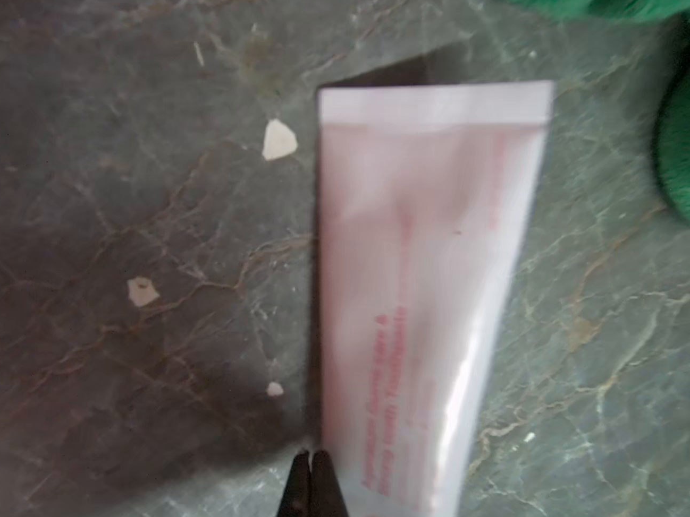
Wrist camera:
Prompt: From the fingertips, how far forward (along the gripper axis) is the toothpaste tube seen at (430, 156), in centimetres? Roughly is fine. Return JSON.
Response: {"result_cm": 2}

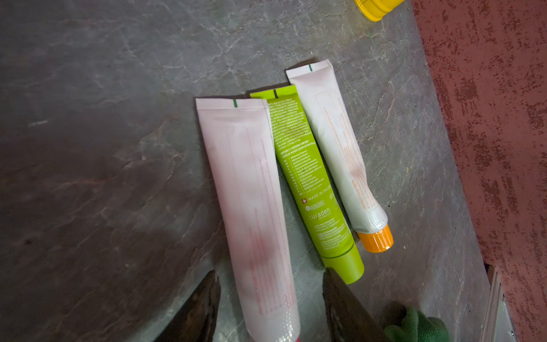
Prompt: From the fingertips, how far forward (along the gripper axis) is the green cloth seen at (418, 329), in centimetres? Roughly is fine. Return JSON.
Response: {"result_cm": 4}

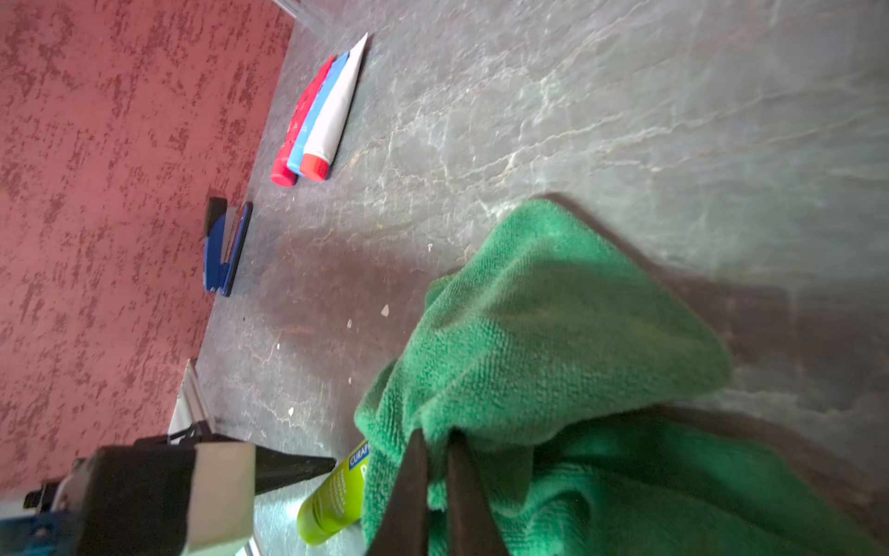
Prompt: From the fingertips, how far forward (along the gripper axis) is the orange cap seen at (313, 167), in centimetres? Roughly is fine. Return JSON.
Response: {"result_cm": 29}

